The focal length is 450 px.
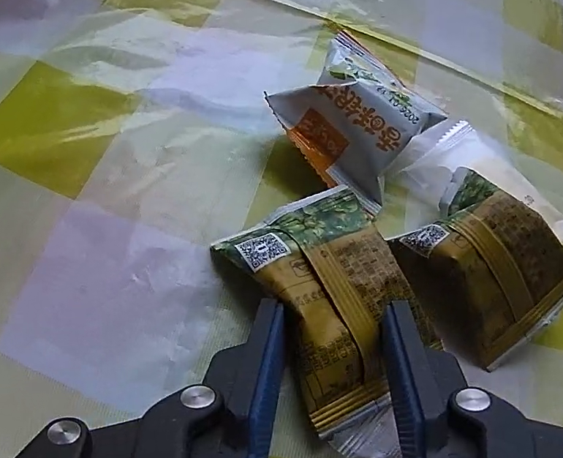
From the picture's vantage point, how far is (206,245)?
14.0 centimetres

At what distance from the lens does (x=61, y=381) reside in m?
0.107

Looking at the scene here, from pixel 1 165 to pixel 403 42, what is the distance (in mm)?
207

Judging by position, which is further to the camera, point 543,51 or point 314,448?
point 543,51

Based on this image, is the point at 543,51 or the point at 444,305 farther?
the point at 543,51

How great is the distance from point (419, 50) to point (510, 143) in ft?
0.237

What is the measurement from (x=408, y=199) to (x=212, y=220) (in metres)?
0.075

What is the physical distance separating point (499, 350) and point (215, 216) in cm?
10.3

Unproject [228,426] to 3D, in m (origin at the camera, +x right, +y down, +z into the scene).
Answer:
(-0.010, 0.036, 0.077)

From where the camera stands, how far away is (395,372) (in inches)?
3.75

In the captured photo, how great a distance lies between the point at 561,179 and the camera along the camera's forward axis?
0.674 ft

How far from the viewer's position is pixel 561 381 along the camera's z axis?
13.9 centimetres

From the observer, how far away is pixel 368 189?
0.158m

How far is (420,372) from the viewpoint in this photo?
0.280 ft

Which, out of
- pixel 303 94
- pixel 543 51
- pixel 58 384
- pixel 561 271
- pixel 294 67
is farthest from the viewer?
pixel 543 51

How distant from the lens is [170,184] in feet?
0.491

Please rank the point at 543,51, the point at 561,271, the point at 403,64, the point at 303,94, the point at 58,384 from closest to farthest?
the point at 58,384 < the point at 561,271 < the point at 303,94 < the point at 403,64 < the point at 543,51

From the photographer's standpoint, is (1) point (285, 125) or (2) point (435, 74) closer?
(1) point (285, 125)

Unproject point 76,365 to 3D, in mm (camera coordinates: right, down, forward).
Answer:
(-56, 37, 111)

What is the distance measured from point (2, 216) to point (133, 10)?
0.125m

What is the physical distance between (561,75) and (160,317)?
28.0cm

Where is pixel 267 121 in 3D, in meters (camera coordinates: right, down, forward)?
(-0.006, -0.042, 0.175)

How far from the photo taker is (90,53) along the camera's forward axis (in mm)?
175
